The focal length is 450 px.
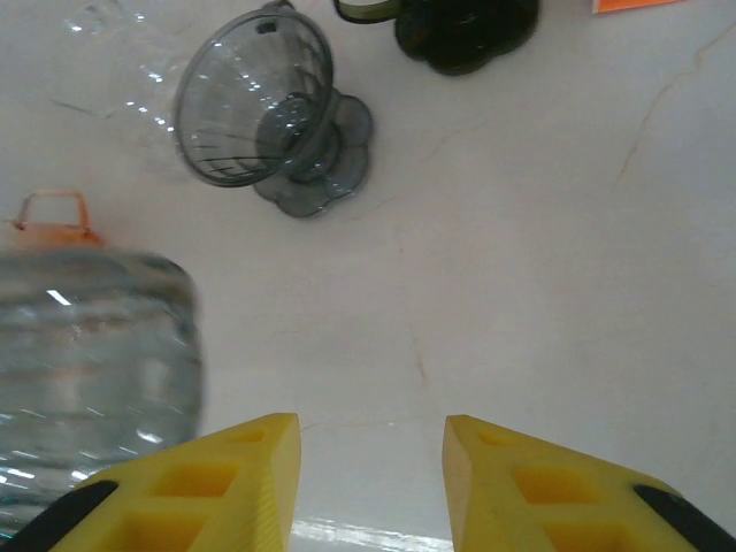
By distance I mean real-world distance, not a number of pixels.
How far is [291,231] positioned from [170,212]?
4.67 inches

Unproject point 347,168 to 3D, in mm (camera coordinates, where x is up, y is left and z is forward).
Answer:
(71, 12, 299)

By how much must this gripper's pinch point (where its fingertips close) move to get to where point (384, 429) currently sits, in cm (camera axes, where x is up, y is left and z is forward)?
(-5.8, -1.0, 17.5)

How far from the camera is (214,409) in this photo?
316 millimetres

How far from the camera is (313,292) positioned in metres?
0.30

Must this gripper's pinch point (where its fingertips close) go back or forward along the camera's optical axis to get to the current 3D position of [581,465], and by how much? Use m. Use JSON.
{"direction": "back", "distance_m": 0.024}

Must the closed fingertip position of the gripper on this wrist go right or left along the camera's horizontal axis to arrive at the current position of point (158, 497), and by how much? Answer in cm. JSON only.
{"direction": "left", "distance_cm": 3.0}

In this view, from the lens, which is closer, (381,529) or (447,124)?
(381,529)

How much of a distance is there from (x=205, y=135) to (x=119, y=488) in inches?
9.56

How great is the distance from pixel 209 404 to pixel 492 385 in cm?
19.6

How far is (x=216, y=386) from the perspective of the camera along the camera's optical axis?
31.9cm

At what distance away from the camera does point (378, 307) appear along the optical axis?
0.931 feet

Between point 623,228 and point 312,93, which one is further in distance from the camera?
point 312,93

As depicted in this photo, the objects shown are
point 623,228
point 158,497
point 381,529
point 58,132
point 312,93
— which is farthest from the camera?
point 58,132

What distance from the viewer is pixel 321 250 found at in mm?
307

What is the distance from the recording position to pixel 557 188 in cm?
25.5

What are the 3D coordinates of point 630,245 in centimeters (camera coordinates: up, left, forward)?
(1.6, -13.9, 23.6)

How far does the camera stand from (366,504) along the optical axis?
26.5cm

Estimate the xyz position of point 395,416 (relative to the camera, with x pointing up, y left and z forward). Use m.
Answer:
(-0.083, -0.017, 0.268)

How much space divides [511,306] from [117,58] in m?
0.43

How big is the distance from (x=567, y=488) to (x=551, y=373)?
7.24 inches

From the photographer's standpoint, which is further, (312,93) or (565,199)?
(312,93)

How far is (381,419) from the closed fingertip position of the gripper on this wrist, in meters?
0.18

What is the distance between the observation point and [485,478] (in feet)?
0.22

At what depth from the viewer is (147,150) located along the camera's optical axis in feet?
1.28

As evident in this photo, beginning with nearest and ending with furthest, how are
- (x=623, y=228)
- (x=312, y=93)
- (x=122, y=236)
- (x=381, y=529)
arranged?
1. (x=623, y=228)
2. (x=381, y=529)
3. (x=312, y=93)
4. (x=122, y=236)

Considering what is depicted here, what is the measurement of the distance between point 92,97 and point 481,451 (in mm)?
501
